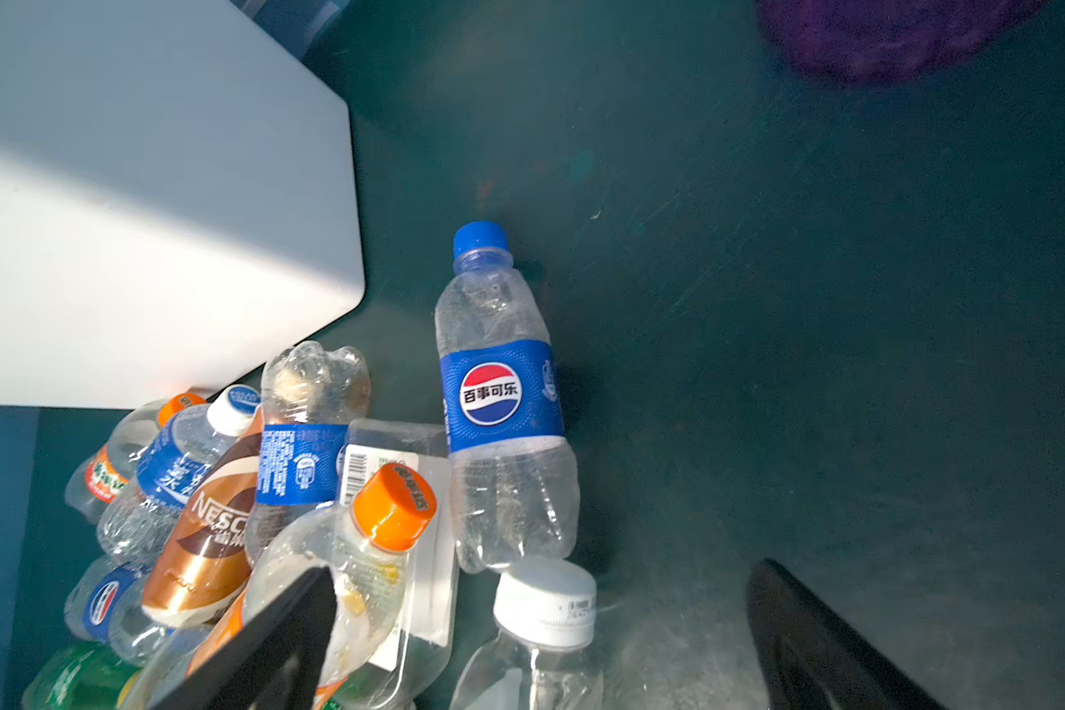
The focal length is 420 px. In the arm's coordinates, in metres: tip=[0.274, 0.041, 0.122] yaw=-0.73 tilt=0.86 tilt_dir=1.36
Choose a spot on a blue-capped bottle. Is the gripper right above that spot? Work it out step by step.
Blue-capped bottle: at (514, 476)
Spot straight below the gripper: (649, 529)
Offset right in the image ≈ -0.040 m
Offset up in the image ≈ 0.022 m
Image right, in the arm's axes = (cos(yaw), sin(yaw)) = (cos(-0.73), sin(-0.73)) = (0.745, -0.667)
Image up, in the arm's axes = (-sin(yaw), cos(yaw)) = (0.667, 0.745)
Move = offset right × image right + offset up × image up = -0.040 × (0.745, -0.667) + 0.022 × (0.667, 0.745) = (-0.015, 0.043) m
Goal = tip + move = (0.274, 0.041) + (-0.015, 0.043) = (0.259, 0.084) m
Length of the move = √((-0.015)² + 0.043²) = 0.046 m
Lined up (within 0.02 m)? 0.046 ≥ 0.02, so no
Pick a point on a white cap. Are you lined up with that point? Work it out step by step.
White cap: at (543, 609)
Spot straight below the gripper: (649, 529)
Offset right in the image ≈ -0.027 m
Offset up in the image ≈ -0.022 m
Image right, in the arm's axes = (cos(yaw), sin(yaw)) = (cos(-0.73), sin(-0.73)) = (0.745, -0.667)
Image up, in the arm's axes = (-sin(yaw), cos(yaw)) = (0.667, 0.745)
Move = offset right × image right + offset up × image up = -0.027 × (0.745, -0.667) + (-0.022) × (0.667, 0.745) = (-0.035, 0.002) m
Goal = tip + move = (0.274, 0.041) + (-0.035, 0.002) = (0.239, 0.043) m
Length of the move = √((-0.035)² + 0.002²) = 0.035 m
Lined up (within 0.02 m)? 0.035 ≥ 0.02, so no
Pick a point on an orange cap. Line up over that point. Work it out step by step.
Orange cap: at (397, 499)
Spot straight below the gripper: (649, 529)
Offset right in the image ≈ -0.079 m
Offset up in the image ≈ 0.014 m
Image right, in the arm's axes = (cos(yaw), sin(yaw)) = (cos(-0.73), sin(-0.73)) = (0.745, -0.667)
Image up, in the arm's axes = (-sin(yaw), cos(yaw)) = (0.667, 0.745)
Move = offset right × image right + offset up × image up = -0.079 × (0.745, -0.667) + 0.014 × (0.667, 0.745) = (-0.050, 0.063) m
Goal = tip + move = (0.274, 0.041) + (-0.050, 0.063) = (0.224, 0.104) m
Length of the move = √((-0.050)² + 0.063²) = 0.080 m
Lined up already (within 0.02 m)? 0.080 ≥ 0.02, so no
